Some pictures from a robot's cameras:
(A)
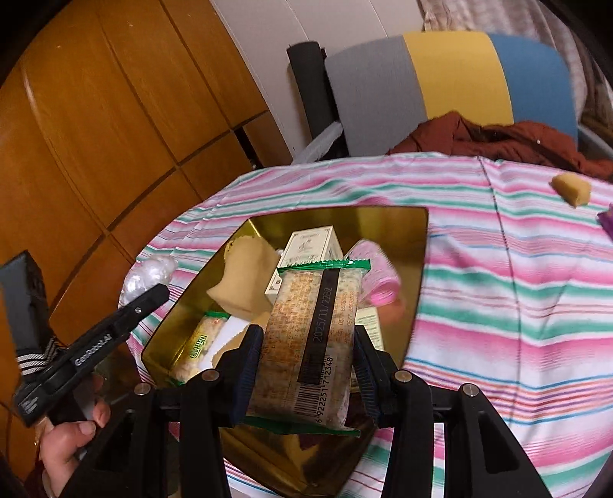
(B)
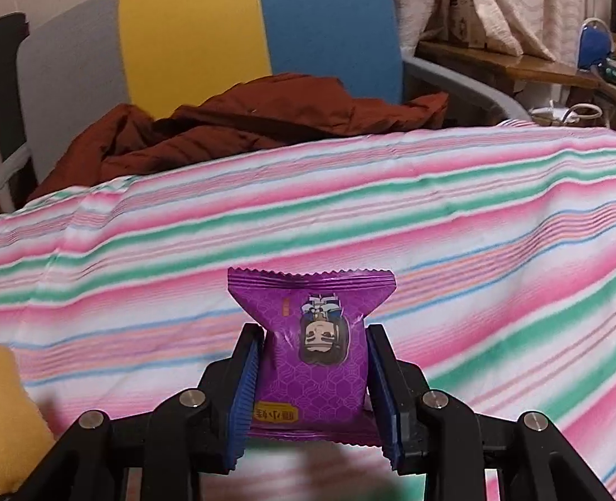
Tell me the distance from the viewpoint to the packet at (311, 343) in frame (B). 9.7 cm
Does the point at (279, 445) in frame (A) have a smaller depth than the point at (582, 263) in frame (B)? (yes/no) Yes
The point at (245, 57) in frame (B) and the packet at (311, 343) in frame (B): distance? 83.8 cm
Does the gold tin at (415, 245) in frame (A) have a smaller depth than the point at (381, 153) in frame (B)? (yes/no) Yes
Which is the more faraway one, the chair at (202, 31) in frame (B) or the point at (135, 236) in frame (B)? The chair at (202, 31) in frame (B)
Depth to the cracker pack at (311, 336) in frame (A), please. 11.3 cm
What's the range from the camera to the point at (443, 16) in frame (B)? 93.0 cm
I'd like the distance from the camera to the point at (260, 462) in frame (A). 14.6 cm
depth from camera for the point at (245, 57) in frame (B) 74.6 cm
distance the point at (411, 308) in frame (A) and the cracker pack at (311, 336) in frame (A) 13.0 cm
